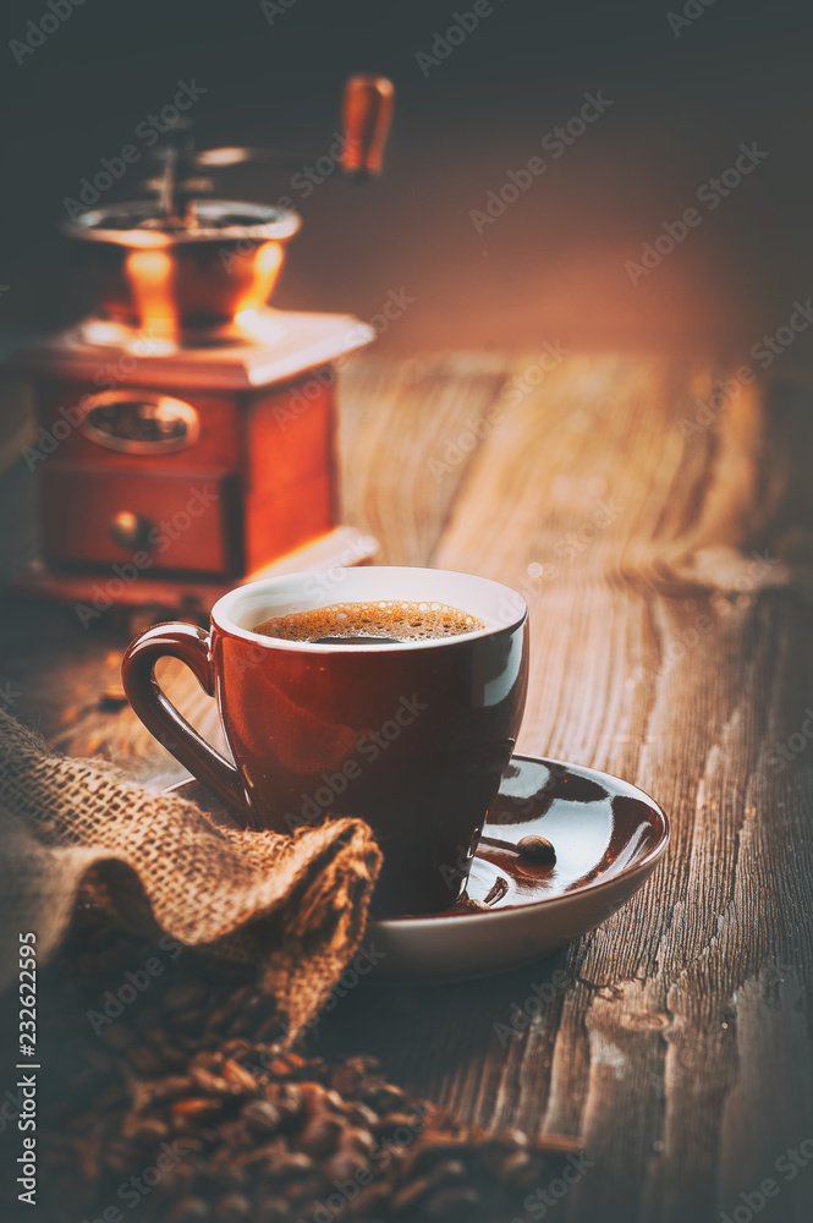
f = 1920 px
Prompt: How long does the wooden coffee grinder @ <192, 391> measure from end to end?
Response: 22.5 cm.

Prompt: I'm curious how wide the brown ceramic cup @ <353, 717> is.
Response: 8.3 cm.

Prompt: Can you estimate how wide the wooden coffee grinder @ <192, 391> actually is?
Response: 12.6 cm.

